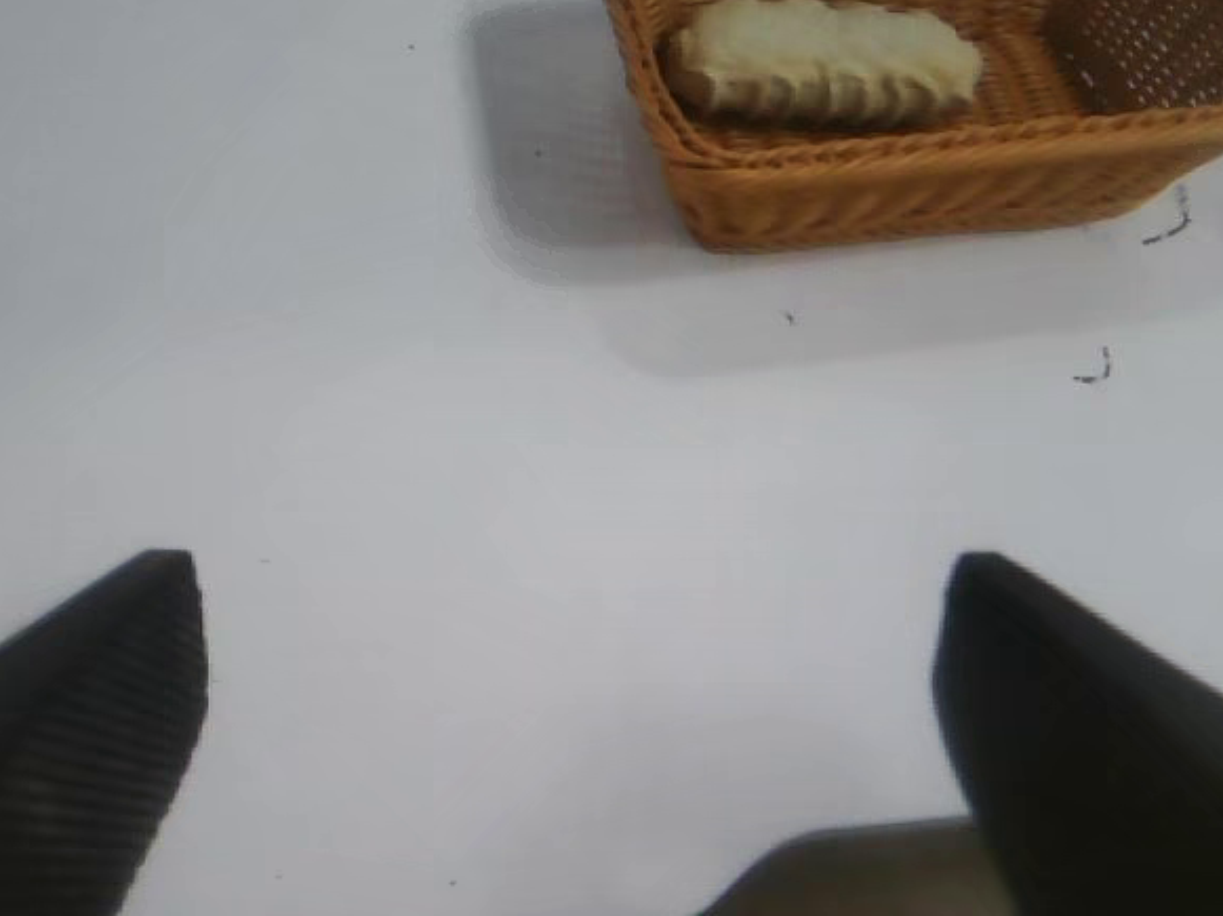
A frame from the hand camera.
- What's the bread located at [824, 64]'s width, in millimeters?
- ~54mm.
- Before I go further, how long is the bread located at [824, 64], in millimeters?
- ~131mm.
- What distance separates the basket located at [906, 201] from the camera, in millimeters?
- ~408mm.
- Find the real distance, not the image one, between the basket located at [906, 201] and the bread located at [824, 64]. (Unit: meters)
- ~0.074m.
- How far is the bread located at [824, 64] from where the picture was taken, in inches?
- ~17.4in.
